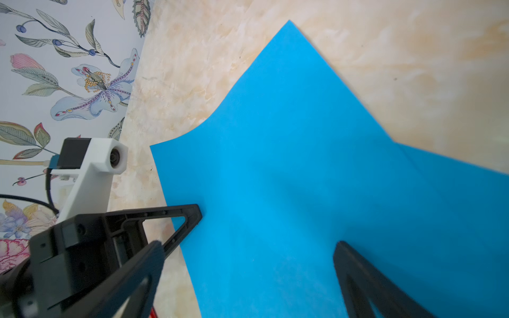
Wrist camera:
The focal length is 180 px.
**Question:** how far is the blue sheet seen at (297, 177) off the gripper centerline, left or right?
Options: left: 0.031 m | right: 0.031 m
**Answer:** right: 0.031 m

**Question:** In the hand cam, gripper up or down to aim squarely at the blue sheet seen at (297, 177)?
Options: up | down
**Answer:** up

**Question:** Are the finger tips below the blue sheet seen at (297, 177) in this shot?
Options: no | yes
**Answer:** yes

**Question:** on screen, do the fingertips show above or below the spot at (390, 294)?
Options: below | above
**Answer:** above

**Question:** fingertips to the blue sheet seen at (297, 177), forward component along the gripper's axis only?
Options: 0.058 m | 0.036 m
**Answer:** 0.036 m

